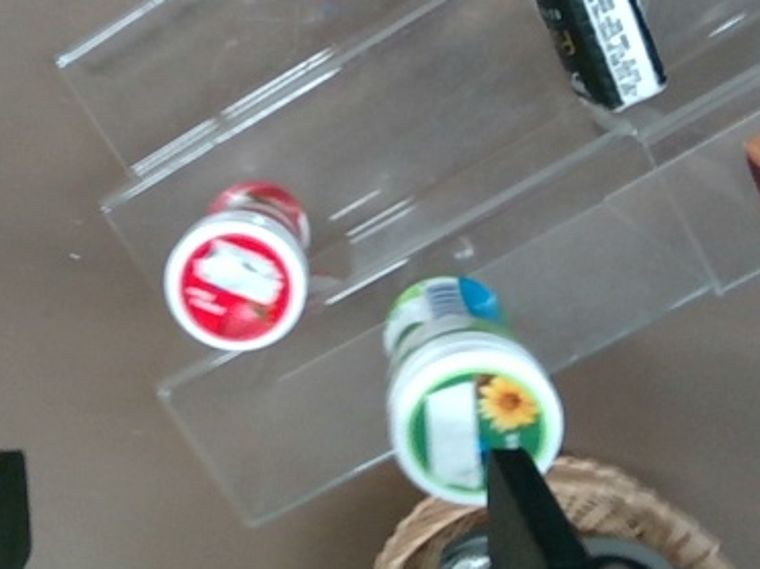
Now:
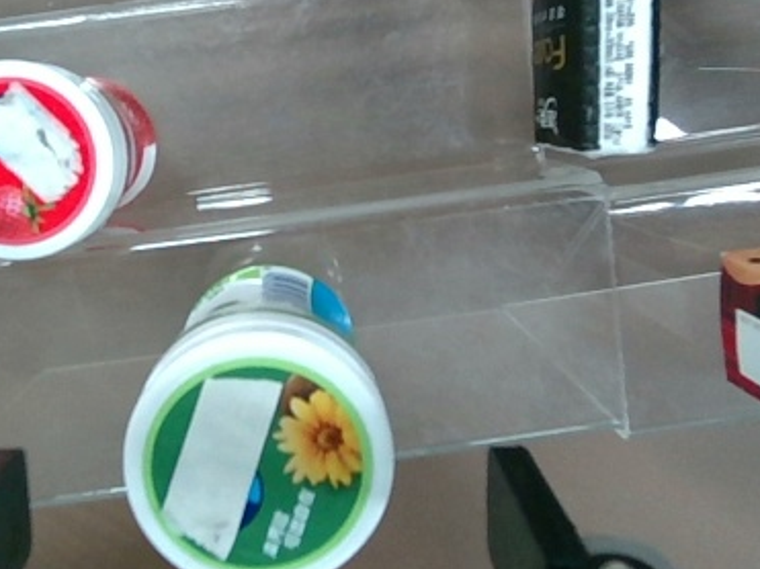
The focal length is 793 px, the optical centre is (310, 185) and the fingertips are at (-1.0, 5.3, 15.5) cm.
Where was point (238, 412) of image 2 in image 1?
[452, 408]
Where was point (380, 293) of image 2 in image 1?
[507, 268]
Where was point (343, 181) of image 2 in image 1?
[446, 179]
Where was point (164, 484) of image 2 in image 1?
[427, 460]
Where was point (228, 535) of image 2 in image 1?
[473, 475]
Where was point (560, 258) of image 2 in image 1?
[624, 193]
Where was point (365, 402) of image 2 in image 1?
[525, 370]
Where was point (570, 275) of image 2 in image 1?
[636, 201]
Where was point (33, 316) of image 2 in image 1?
[283, 370]
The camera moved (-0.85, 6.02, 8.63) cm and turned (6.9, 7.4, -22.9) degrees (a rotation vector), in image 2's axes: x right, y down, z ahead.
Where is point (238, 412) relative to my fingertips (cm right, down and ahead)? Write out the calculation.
Same point in image 1: (452, 408)
Lens distortion: small
Corrected for the turn = (452, 408) rotated by (-6.9, -7.4, 22.9) degrees = (234, 530)
Shift in y = 530 - 412 = 118 px
Pixels from centre = 530 - 185 = 345 px
Depth = (focal length * move down - pixels from centre * move ahead) / shift = (793 * 6.02 - 345 * 8.63) / 118 = (4773.86 - 2977.35) / 118 = 1796.51 / 118 = 15.2 cm
Right of the camera = (x - centre x) * depth / focal length = (238 - 310) * 15.2 / 793 = -1.4 cm
Down from the camera = (y - centre y) * depth / focal length = (412 - 185) * 15.2 / 793 = 4.4 cm
From the fingertips = (right, down, depth) - fingertips = (-1.4, 4.4, 15.2) - (-1.0, 5.3, 15.5) = (-0.4, -0.9, -0.3) cm
Would the fingertips close on that exact spot? yes
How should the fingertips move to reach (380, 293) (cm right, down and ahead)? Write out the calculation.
Same point in image 1: (507, 268)
Lens distortion: small
Corrected for the turn = (507, 268) rotated by (-6.9, -7.4, 22.9) degrees = (341, 412)
Shift in y = 412 - 293 = 119 px
Pixels from centre = 412 - 185 = 227 px
Depth = (focal length * move down - pixels from centre * move ahead) / shift = (793 * 6.02 - 227 * 8.63) / 119 = (4773.86 - 1959.01) / 119 = 2814.85 / 119 = 23.7 cm
Right of the camera = (x - centre x) * depth / focal length = (380 - 310) * 23.7 / 793 = 2.1 cm
Down from the camera = (y - centre y) * depth / focal length = (293 - 185) * 23.7 / 793 = 3.2 cm
From the fingertips = (right, down, depth) - fingertips = (2.1, 3.2, 23.7) - (-1.0, 5.3, 15.5) = (3.1, -2.1, 8.2) cm
Would the fingertips close on that exact spot? no
